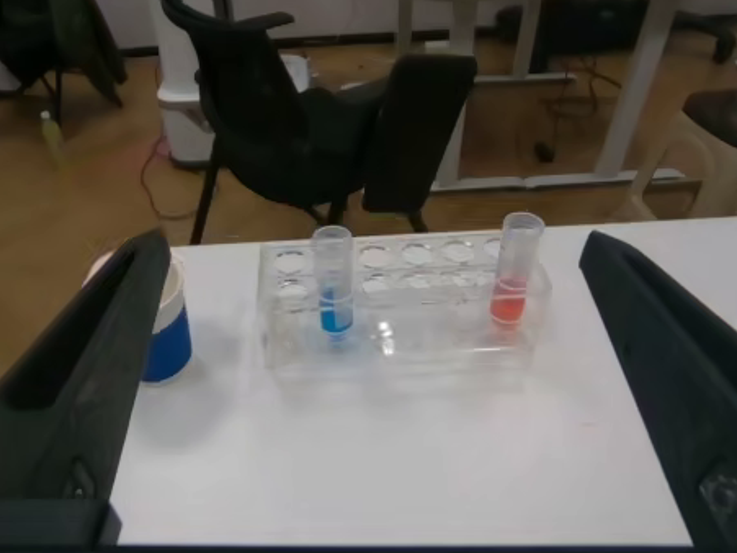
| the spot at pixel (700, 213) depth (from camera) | 1.404 metres |
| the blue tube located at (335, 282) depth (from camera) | 0.400 metres |
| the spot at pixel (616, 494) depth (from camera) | 0.377 metres |
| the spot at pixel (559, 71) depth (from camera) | 2.790 metres |
